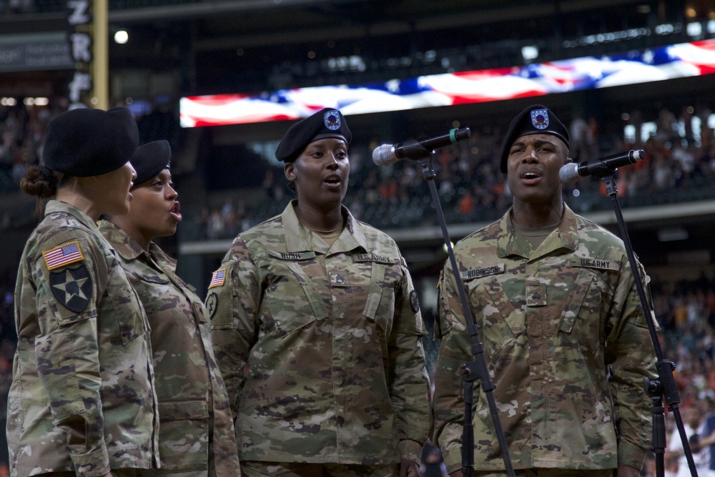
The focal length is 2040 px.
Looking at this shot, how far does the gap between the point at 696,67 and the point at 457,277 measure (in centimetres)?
3378

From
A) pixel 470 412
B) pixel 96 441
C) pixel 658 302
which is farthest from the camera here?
pixel 658 302

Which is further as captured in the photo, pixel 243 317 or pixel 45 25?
pixel 45 25

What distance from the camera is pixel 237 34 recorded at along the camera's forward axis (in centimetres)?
5216

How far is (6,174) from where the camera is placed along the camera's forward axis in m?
49.0

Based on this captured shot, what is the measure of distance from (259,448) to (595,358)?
4.44 ft

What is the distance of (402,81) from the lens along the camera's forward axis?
1837 inches

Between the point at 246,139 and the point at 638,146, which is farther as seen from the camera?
the point at 246,139

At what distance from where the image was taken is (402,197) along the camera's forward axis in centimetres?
4406

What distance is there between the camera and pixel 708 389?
24.9 m

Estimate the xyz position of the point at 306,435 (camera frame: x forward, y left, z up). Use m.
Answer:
(7.93, 0.20, -0.77)

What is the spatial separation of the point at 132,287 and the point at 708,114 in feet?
115

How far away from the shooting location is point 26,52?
49187mm

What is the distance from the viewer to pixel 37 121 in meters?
51.3

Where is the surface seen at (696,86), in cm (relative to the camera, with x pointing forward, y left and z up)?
(4309, -718, 321)

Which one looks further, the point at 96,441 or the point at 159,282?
the point at 159,282

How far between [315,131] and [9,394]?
257cm

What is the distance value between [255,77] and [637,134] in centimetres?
1238

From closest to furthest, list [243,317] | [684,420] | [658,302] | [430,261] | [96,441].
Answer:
1. [96,441]
2. [243,317]
3. [684,420]
4. [658,302]
5. [430,261]

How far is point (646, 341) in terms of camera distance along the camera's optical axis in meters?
7.86

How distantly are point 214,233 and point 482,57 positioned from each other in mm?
7168

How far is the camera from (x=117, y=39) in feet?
167

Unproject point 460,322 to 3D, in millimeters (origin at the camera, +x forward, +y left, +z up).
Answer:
(8055, -408, -334)
